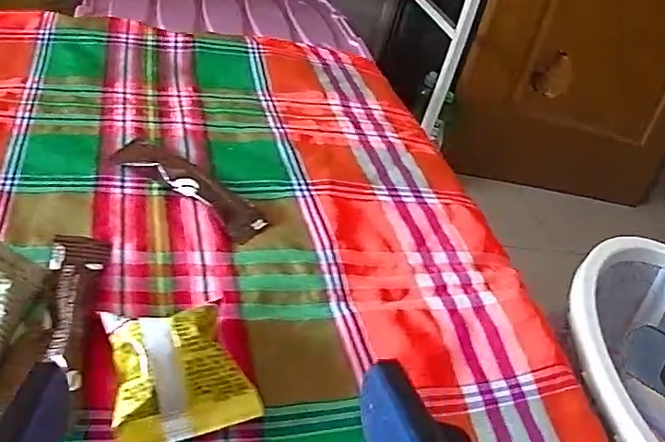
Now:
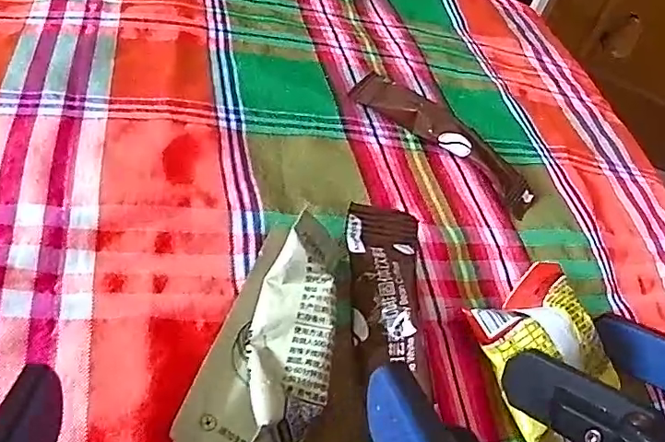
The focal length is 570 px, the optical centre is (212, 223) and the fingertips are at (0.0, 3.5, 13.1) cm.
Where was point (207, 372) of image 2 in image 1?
out of view
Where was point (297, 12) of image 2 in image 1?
[98, 95]
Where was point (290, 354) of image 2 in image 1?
out of view
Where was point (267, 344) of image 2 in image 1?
out of view
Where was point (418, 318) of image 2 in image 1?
[84, 315]
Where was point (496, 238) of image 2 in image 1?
[205, 258]
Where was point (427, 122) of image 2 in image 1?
[165, 172]
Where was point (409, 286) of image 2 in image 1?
[82, 292]
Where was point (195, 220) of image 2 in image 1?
out of view
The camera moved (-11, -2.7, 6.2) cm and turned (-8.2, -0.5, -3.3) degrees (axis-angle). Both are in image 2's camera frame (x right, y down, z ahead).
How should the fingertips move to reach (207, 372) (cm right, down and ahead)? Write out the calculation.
Match in image 1: out of view, so can't triangulate
Depth by eye ≈ 13.8 cm
Right of the camera = (x − centre x) × depth / focal length = (207 − 212) × 13.8 / 570 = -0.1 cm
Down from the camera = (y − centre y) × depth / focal length = (372 − 223) × 13.8 / 570 = 3.6 cm
Offset = (right, down, depth) − fingertips = (-0.1, 3.6, 13.8) − (0.0, 3.5, 13.1) = (-0.1, 0.1, 0.7) cm
Between the fingers? maybe
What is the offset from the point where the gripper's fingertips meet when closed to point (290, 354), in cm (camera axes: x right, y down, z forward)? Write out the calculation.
Match in image 1: out of view, so can't triangulate
Depth by eye ≈ 14.3 cm
Right of the camera = (x − centre x) × depth / focal length = (290 − 212) × 14.3 / 570 = 2.0 cm
Down from the camera = (y − centre y) × depth / focal length = (354 − 223) × 14.3 / 570 = 3.3 cm
Offset = (right, down, depth) − fingertips = (2.0, 3.3, 14.3) − (0.0, 3.5, 13.1) = (2.0, -0.2, 1.2) cm
Between the fingers? maybe
